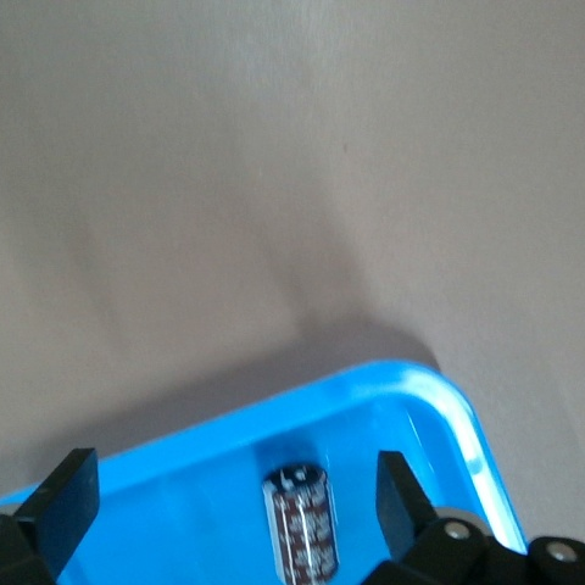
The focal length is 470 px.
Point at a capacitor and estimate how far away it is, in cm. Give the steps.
Location: (302, 524)
Opposite edges: (270, 529), (334, 520)
Span in the image = √((334 - 270)² + (529 - 520)²) = 65 px
Actual span ≈ 2.9 cm
Distance = focal length · actual span / span in the image = 470 · 2.9 / 65 = 21.0 cm
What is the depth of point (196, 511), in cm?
23.9
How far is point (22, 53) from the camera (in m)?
0.223
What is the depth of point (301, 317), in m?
0.223
